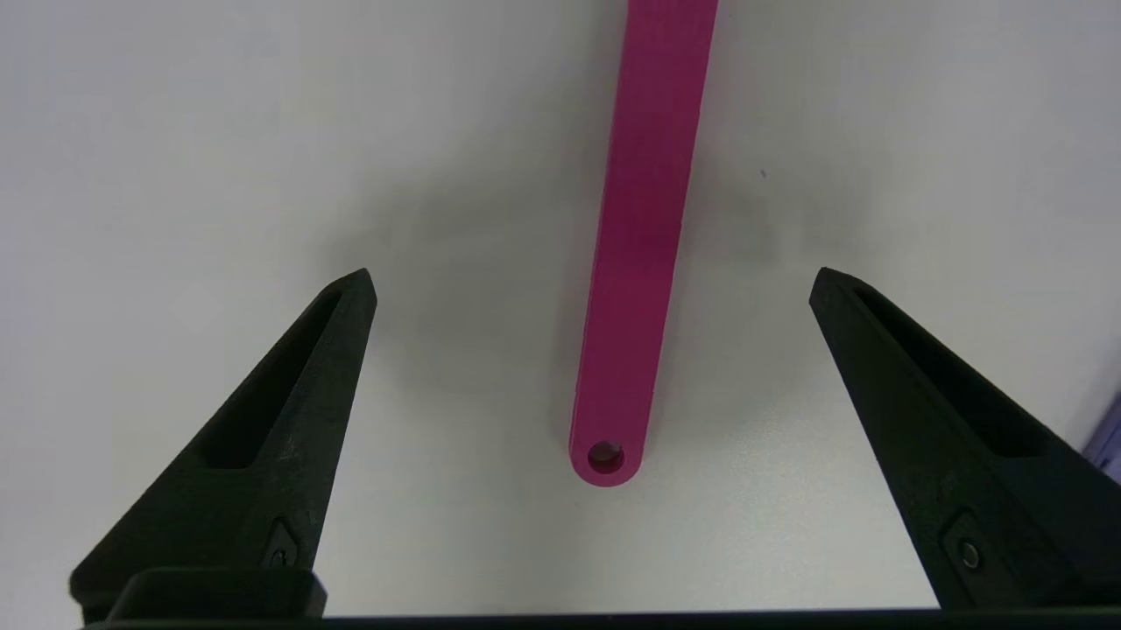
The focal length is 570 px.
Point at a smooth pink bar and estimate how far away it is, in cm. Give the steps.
Location: (667, 40)
Endpoints: (598, 233), (677, 246)
Size in the image = sqrt((677 - 598)^2 + (246 - 233)^2) = 80 px
Real size: about 1.8 cm
Depth = focal length * real size / size in the image = 570 * 1.8 / 80 = 12.8 cm
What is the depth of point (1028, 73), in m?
0.126
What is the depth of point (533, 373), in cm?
14.5
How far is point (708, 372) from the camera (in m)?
0.144
